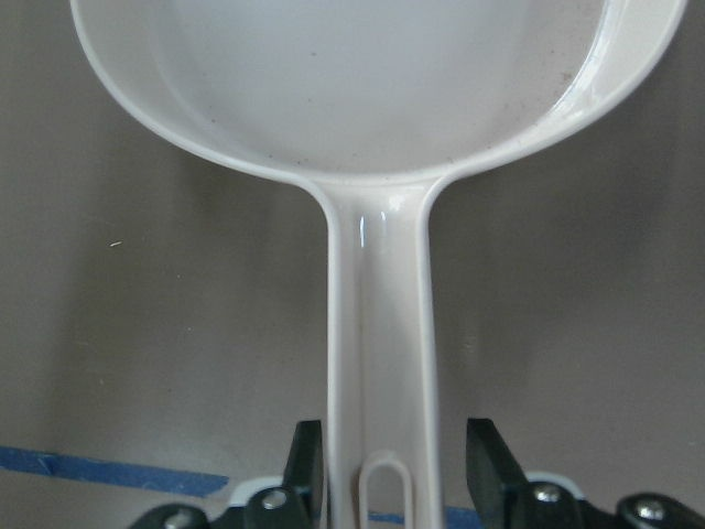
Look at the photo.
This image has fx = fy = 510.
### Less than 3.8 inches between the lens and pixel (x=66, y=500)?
no

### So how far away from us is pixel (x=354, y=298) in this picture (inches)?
approx. 5.9 inches

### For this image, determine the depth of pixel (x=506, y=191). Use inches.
approx. 8.5 inches

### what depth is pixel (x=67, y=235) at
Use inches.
approx. 9.0 inches

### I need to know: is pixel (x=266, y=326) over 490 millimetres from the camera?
no

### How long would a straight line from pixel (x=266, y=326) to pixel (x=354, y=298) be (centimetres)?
approx. 8.1 centimetres

